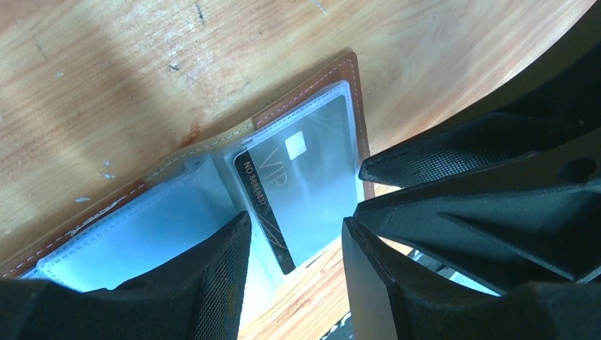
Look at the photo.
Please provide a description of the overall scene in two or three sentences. An open card holder with brown stitched edges and clear plastic sleeves lies on a wooden surface. A grey card marked "VIP" with a dark stripe is visible in one of the sleeves. Black gripper fingers extend into the view from the right and from the bottom.
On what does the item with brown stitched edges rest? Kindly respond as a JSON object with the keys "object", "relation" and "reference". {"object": "item with brown stitched edges", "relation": "on", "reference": "wooden surface"}
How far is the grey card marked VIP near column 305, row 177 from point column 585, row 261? About 108 millimeters, straight-line.
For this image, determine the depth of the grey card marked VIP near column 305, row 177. About 165 millimeters.
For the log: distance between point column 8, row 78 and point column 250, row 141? roughly 76 millimeters
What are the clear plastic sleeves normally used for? Holding and protecting cards
